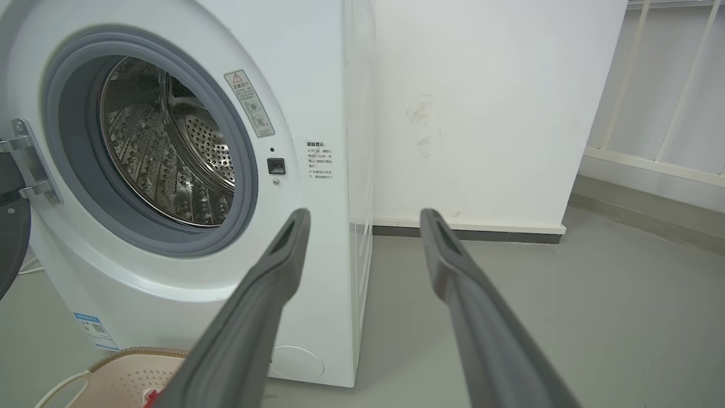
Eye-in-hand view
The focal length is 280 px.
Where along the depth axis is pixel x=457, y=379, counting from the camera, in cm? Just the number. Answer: 57.4
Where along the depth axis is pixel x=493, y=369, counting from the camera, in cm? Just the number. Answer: 6.0
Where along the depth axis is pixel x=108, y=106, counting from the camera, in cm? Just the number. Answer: 49.0
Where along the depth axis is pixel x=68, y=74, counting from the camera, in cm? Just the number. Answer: 35.9
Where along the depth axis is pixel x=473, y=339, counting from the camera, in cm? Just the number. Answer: 6.8
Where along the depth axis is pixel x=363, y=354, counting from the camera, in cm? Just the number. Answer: 65.6
